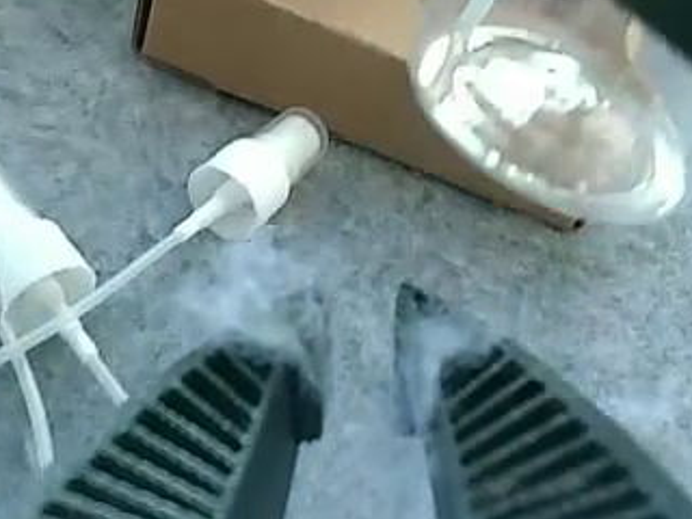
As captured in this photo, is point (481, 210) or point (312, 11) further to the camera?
point (312, 11)

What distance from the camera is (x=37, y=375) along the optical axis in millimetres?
226

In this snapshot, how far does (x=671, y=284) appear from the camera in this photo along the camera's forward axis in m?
0.31

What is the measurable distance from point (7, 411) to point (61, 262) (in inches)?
1.34

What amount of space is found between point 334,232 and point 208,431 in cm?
17.3

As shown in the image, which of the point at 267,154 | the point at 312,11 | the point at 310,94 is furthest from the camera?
the point at 312,11

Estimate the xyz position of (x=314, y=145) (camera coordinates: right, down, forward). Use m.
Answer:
(-0.009, -0.033, 0.281)

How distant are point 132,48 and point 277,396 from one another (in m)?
0.21

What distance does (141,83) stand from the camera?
296 mm

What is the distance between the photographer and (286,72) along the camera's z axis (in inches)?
11.52

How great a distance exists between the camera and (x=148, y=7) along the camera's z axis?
11.32 inches

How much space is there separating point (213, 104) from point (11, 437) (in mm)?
124

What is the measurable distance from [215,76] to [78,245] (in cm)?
7.7

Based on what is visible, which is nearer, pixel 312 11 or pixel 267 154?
pixel 267 154

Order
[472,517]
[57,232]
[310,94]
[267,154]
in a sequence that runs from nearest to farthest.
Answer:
[472,517] → [57,232] → [267,154] → [310,94]

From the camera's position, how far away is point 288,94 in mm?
299

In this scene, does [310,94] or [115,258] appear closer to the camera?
[115,258]

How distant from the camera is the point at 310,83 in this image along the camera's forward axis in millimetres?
293

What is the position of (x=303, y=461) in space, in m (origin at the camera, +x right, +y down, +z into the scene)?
(-0.010, 0.047, 0.233)

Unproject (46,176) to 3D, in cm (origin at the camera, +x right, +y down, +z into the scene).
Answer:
(-8.1, -2.2, 26.3)

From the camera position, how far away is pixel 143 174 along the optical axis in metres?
0.27

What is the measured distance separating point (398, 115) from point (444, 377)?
190 millimetres

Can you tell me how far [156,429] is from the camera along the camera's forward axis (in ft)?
0.36
